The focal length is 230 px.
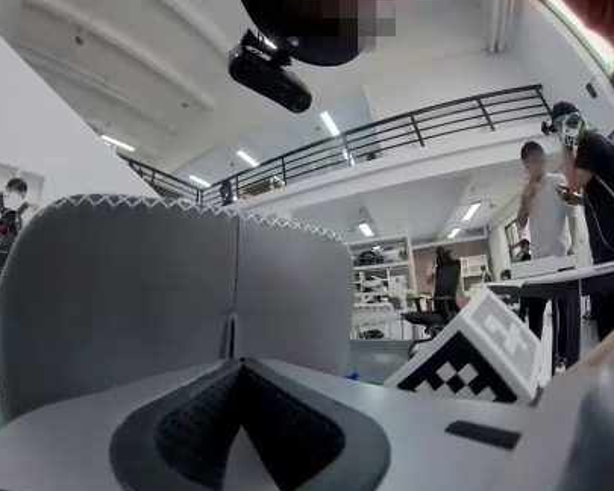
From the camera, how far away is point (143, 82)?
396.2 centimetres

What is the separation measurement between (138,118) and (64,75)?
2.430 metres

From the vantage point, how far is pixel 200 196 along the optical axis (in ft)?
17.813

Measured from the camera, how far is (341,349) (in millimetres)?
236

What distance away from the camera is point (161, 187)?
4.420 meters

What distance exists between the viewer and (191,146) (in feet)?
19.457

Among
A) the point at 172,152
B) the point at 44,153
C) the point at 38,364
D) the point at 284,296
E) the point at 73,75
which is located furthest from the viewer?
the point at 172,152

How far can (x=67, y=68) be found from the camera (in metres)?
2.587

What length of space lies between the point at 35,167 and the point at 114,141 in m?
5.347

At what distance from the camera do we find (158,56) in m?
3.606

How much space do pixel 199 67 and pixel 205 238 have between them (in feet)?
21.034

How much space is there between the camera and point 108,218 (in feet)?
0.326

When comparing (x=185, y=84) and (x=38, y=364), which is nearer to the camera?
(x=38, y=364)

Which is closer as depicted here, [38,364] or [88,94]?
[38,364]

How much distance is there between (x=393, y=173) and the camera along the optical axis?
3612mm

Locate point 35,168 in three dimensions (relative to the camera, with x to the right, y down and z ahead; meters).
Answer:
(-2.593, -0.799, 1.172)

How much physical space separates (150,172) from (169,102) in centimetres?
234.2

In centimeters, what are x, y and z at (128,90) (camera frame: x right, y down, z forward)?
(-427.2, -411.5, 395.3)

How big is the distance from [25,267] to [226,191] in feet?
18.968

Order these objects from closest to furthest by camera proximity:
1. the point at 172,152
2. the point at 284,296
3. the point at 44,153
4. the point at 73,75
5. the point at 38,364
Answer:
1. the point at 38,364
2. the point at 284,296
3. the point at 44,153
4. the point at 73,75
5. the point at 172,152

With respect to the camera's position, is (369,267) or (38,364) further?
(369,267)

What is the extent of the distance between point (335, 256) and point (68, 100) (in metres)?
7.898

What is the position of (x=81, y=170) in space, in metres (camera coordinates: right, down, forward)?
(-2.458, -0.882, 1.679)
